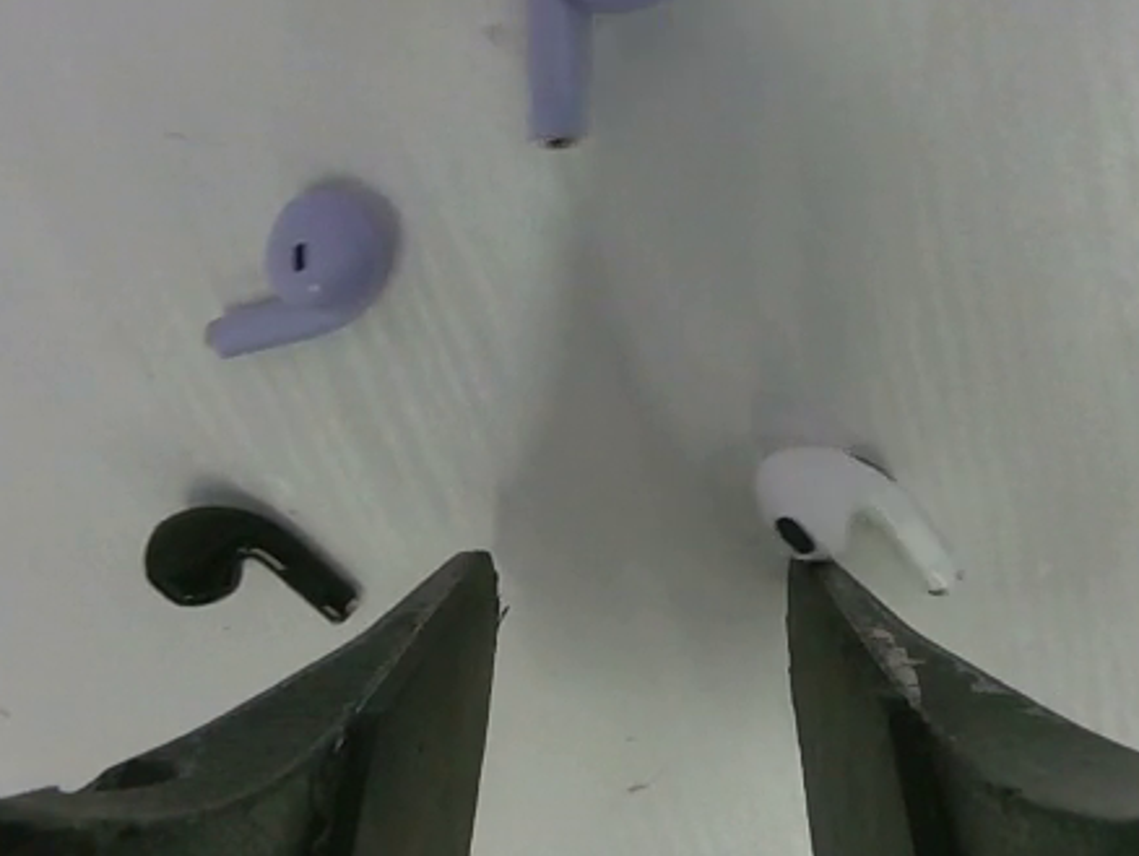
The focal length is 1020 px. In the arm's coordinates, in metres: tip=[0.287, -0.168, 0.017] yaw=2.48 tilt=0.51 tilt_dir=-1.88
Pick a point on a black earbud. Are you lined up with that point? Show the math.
Black earbud: pixel (201, 547)
Going straight down, the gripper lands at: (643, 556)
Offset right in the image ~ -0.069 m
Offset up in the image ~ -0.001 m
Image right, in the arm's axes = (cos(yaw), sin(yaw)) = (cos(2.48), sin(2.48)) = (-0.789, 0.614)
Image up, in the arm's axes = (-sin(yaw), cos(yaw)) = (-0.614, -0.789)
Move = offset right * image right + offset up * image up = -0.069 * (-0.789, 0.614) + (-0.001) * (-0.614, -0.789) = (0.055, -0.042) m
Goal = tip + move = (0.287, -0.168) + (0.055, -0.042) = (0.342, -0.210) m
Distance to move = sqrt(0.055**2 + (-0.042)**2) = 0.069 m
Lined up (within 0.02 m)? 0.069 >= 0.02, so no
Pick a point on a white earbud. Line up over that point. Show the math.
White earbud: pixel (820, 490)
Going straight down, the gripper lands at: (643, 556)
Offset right in the image ~ 0.025 m
Offset up in the image ~ 0.015 m
Image right, in the arm's axes = (cos(yaw), sin(yaw)) = (cos(2.48), sin(2.48)) = (-0.789, 0.614)
Image up, in the arm's axes = (-sin(yaw), cos(yaw)) = (-0.614, -0.789)
Move = offset right * image right + offset up * image up = 0.025 * (-0.789, 0.614) + 0.015 * (-0.614, -0.789) = (-0.029, 0.004) m
Goal = tip + move = (0.287, -0.168) + (-0.029, 0.004) = (0.258, -0.164) m
Distance to move = sqrt((-0.029)**2 + 0.004**2) = 0.029 m
Lined up already (within 0.02 m)? 0.029 >= 0.02, so no
